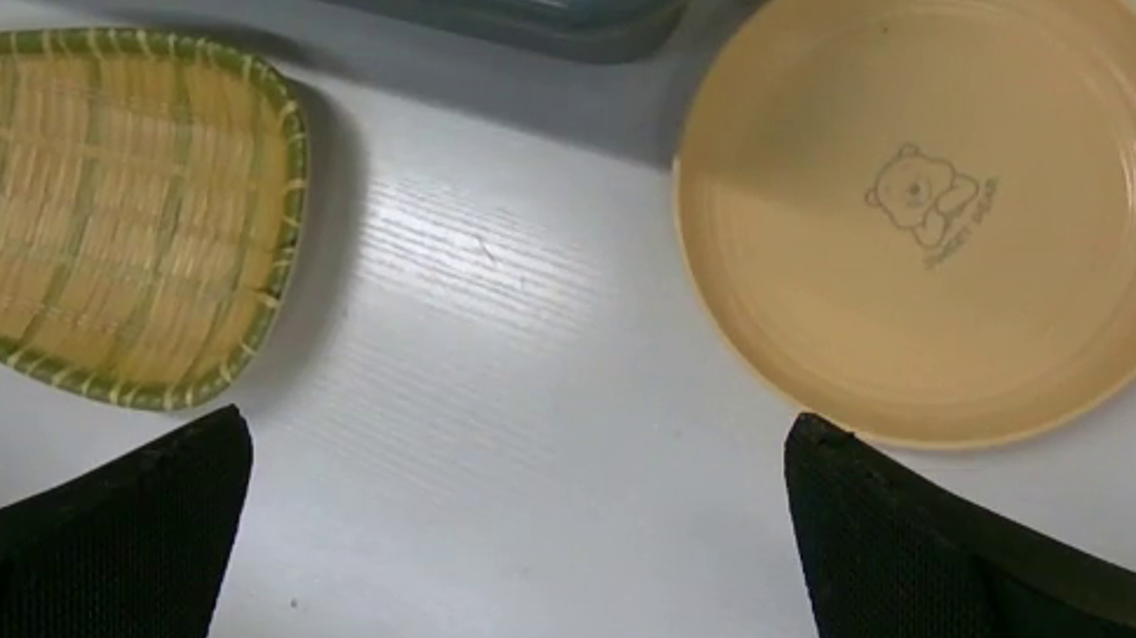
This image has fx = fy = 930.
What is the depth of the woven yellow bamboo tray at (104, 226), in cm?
42.3
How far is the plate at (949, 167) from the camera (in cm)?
35.2
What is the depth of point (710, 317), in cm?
37.8
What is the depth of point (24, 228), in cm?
44.2
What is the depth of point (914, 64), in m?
0.377
